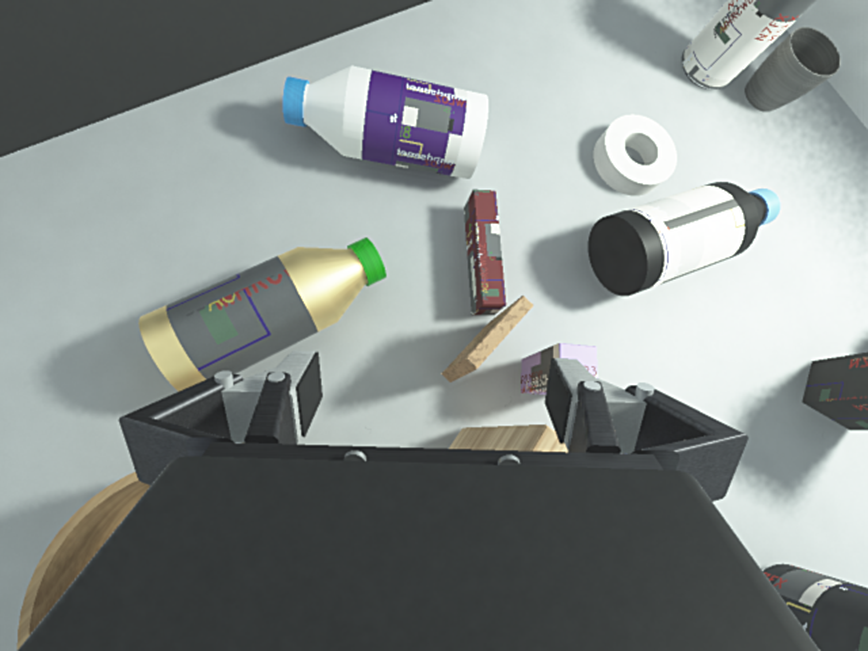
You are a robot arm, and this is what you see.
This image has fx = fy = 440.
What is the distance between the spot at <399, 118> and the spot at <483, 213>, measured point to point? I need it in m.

0.085

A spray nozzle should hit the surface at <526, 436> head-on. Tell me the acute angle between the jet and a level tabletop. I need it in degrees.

0

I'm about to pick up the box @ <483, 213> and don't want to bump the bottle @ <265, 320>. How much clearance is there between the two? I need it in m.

0.065

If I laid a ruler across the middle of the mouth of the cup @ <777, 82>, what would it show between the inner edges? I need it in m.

0.050

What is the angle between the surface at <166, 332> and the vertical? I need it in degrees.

82

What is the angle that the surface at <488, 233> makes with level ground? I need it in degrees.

0

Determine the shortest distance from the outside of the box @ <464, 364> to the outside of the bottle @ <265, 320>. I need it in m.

0.072

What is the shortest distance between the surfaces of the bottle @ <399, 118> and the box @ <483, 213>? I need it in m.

0.012

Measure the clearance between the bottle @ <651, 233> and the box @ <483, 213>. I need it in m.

0.077

